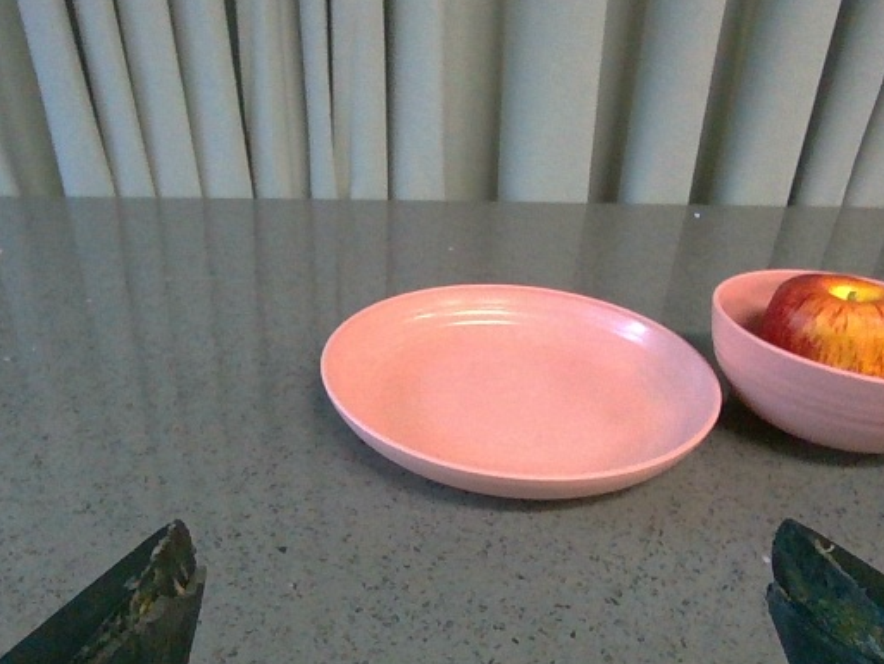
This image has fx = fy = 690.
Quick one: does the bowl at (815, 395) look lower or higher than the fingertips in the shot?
Higher.

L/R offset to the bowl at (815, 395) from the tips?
Right by 16.6 centimetres.

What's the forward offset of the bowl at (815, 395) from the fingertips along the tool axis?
Approx. 17.5 centimetres.

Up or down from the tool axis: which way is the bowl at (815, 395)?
Down.

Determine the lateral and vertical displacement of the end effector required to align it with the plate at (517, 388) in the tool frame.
Right by 4.9 centimetres and down by 11.5 centimetres.

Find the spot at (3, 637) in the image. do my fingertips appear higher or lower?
Higher.

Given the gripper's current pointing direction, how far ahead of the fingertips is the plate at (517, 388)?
Approx. 24.0 centimetres.

